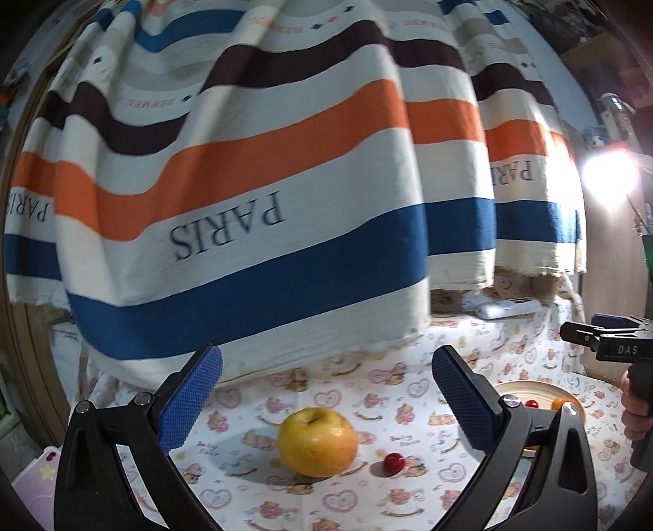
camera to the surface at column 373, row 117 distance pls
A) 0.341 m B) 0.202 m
B) 0.202 m
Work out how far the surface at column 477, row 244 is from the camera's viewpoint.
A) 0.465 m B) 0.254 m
B) 0.254 m
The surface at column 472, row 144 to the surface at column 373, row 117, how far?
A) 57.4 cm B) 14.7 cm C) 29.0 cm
B) 14.7 cm
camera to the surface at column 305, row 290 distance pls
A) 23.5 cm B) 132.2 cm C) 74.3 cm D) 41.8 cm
A) 23.5 cm
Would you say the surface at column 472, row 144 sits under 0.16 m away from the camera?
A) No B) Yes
A) No
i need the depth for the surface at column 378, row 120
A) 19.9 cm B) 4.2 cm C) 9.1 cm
A) 19.9 cm
